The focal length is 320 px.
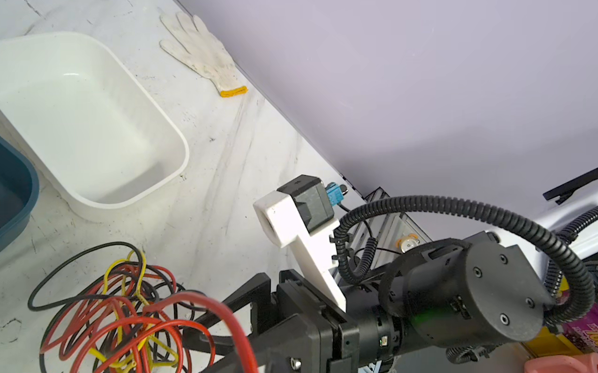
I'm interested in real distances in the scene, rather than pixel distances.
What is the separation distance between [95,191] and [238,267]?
8.44 inches

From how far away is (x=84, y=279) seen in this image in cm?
33.3

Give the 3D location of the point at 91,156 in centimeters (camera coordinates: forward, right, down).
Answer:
(40.1, -28.3, -3.8)

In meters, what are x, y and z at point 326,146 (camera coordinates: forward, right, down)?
(0.769, 0.061, -0.088)

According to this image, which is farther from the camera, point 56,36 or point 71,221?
point 56,36

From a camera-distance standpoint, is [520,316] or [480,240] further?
[480,240]

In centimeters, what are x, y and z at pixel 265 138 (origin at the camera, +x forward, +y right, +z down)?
(62.3, -7.0, -8.9)

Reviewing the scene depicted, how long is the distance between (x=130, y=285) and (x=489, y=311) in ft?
1.082

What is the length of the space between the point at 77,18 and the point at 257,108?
0.344 m

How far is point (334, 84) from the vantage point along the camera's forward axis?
68.6 cm

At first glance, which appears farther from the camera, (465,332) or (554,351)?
(554,351)

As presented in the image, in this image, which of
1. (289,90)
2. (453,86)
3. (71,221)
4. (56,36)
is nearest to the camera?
(71,221)

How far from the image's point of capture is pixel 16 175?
0.309 metres

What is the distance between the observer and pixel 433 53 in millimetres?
584

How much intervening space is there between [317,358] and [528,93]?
560 millimetres

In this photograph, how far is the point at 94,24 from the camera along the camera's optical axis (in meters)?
0.513

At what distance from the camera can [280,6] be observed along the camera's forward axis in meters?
0.653

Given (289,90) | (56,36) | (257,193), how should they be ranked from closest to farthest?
(56,36)
(257,193)
(289,90)

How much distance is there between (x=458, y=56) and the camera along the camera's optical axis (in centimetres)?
57.2

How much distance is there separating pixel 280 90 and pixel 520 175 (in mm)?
497

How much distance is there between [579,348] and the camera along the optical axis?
724 millimetres

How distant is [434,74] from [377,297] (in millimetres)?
469

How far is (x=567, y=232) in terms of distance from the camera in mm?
338
